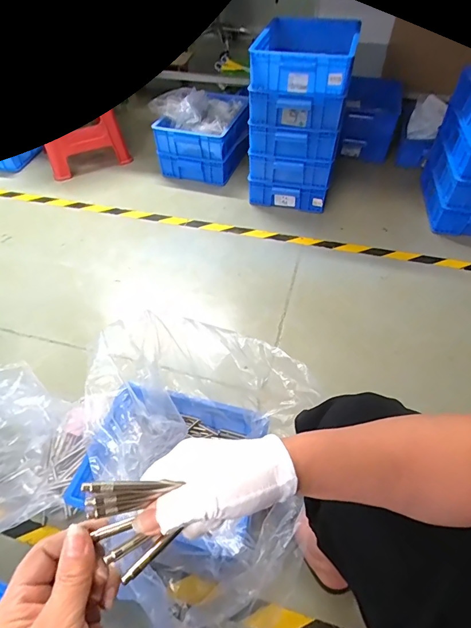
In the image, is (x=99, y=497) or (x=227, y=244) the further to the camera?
(x=227, y=244)

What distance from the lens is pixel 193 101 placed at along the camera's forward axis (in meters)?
1.347

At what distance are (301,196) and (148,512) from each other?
126.0 centimetres

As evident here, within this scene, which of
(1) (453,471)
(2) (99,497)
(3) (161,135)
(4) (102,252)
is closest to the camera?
(2) (99,497)

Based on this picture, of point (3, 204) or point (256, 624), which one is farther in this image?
point (3, 204)

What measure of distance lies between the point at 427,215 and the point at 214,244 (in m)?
0.739

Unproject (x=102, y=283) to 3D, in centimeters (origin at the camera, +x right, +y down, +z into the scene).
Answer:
(-43.3, -10.0, 120.1)

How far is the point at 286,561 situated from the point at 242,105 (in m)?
1.516

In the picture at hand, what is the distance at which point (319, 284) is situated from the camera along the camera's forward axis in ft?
3.900

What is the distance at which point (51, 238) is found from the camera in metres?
1.323

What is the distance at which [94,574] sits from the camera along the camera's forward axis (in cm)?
25.3

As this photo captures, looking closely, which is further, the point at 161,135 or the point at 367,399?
the point at 161,135

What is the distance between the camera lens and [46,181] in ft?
5.205

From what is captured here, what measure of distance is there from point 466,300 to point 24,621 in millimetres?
1305

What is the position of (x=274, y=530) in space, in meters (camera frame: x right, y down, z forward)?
(0.069, 0.380, 0.649)

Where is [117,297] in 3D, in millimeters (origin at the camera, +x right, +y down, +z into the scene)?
(-380, -55, 1193)

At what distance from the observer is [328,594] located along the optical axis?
655 mm

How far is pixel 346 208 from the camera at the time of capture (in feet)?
4.461

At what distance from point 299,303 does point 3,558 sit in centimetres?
90.3

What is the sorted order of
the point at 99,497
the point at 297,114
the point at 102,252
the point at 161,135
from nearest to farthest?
1. the point at 99,497
2. the point at 297,114
3. the point at 102,252
4. the point at 161,135

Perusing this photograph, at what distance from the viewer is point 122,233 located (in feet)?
4.192

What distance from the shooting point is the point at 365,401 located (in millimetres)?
426

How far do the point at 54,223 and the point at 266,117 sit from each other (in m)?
0.857
